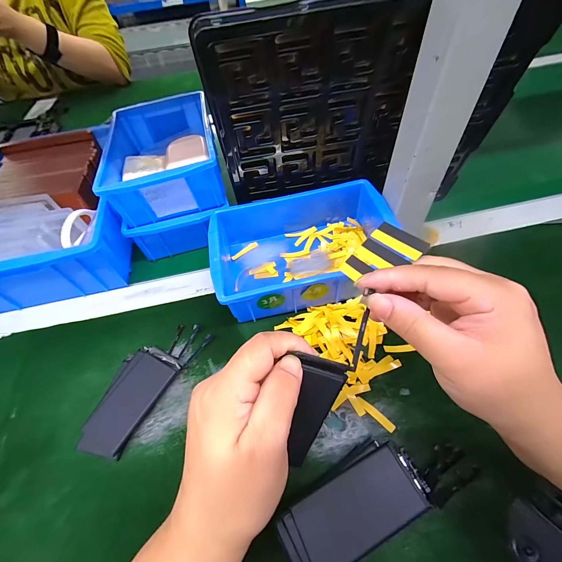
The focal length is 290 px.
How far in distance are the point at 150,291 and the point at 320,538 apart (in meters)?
0.299

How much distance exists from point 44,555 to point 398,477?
272mm

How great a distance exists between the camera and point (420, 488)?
19.9 cm

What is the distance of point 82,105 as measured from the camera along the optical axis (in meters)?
0.761

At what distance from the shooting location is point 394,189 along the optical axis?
308 millimetres

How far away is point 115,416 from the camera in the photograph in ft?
0.871

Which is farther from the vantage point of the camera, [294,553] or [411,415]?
[411,415]

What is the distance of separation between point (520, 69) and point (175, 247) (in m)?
0.409

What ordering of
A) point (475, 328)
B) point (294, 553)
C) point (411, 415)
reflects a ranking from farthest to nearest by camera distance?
point (411, 415), point (294, 553), point (475, 328)

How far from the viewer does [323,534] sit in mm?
189

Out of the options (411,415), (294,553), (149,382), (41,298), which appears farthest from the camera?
(41,298)

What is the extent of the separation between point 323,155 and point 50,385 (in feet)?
1.252

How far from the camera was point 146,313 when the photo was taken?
341mm

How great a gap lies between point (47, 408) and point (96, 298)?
0.130m

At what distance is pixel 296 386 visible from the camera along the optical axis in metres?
0.159

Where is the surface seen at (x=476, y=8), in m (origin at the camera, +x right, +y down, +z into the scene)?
(0.122, -0.171, 0.180)

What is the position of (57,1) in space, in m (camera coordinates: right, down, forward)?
(-0.520, -0.650, 0.670)

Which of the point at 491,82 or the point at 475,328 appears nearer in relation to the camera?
the point at 475,328

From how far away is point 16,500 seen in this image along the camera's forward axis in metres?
0.244

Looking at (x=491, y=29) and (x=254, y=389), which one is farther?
(x=491, y=29)

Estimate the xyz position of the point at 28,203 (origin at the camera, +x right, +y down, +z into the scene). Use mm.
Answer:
(-312, -95, 356)

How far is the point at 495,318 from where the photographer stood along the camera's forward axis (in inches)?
5.78

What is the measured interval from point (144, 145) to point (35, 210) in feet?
0.581
